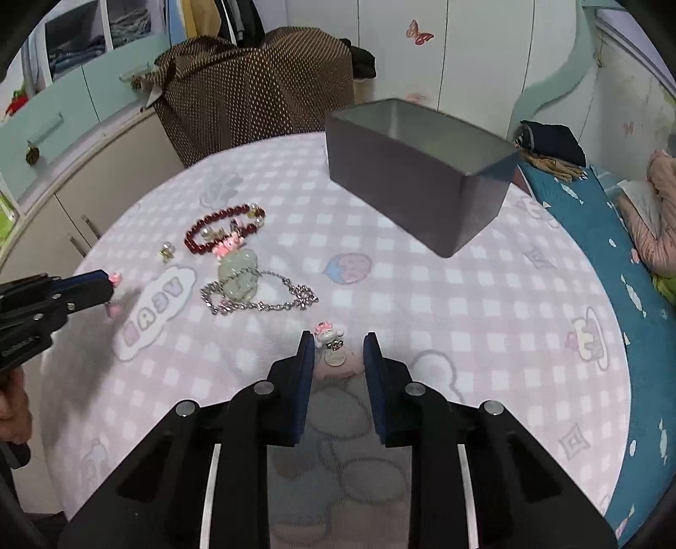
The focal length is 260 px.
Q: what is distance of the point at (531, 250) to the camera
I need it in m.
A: 0.173m.
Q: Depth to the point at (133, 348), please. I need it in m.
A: It's roughly 0.143m from the lens.
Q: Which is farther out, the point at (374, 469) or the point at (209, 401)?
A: The point at (209, 401) is the more distant one.
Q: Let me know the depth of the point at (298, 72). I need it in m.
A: The camera is 0.540m from the point at (298, 72).
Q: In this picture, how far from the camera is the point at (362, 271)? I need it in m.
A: I'd say 0.172m.
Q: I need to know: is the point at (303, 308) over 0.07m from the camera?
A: yes
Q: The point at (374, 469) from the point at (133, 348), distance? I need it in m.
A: About 0.178m.
